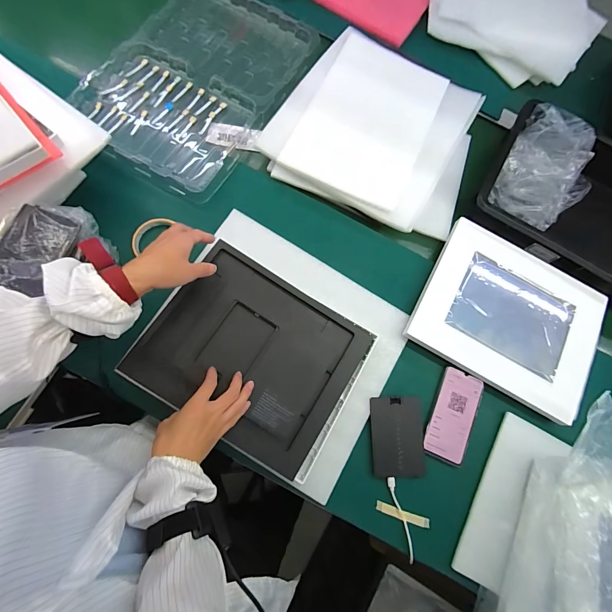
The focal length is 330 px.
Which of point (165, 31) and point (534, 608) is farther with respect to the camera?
point (165, 31)

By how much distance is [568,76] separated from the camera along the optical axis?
2.360 ft

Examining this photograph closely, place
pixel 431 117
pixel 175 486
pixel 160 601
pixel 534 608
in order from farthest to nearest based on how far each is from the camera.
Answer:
pixel 431 117 > pixel 534 608 > pixel 175 486 > pixel 160 601

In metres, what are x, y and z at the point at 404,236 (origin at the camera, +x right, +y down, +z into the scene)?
(0.188, -0.133, 0.627)

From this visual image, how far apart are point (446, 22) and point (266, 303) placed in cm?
72.6

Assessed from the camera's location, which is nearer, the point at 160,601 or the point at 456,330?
the point at 160,601

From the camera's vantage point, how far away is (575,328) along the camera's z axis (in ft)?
1.870

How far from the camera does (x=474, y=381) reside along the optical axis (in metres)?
0.554

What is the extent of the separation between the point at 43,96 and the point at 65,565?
609 mm

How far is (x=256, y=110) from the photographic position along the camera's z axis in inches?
25.34

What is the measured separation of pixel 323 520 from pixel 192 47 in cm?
138.4

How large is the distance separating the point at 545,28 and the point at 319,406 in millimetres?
912

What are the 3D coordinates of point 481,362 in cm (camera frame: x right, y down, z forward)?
(28.8, 9.3, 54.1)

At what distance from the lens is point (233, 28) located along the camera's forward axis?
2.438 feet

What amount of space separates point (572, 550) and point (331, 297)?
46.8cm

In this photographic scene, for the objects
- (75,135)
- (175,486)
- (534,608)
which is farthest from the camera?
(75,135)

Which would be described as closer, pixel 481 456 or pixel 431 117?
pixel 481 456

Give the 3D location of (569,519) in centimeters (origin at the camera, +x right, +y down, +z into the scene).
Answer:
(34.7, 28.1, 43.5)

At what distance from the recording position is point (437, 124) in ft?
2.115

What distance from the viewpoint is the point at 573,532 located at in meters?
0.431

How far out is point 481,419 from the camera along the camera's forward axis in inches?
21.67

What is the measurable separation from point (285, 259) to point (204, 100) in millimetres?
370

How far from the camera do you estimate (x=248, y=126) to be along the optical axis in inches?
25.31
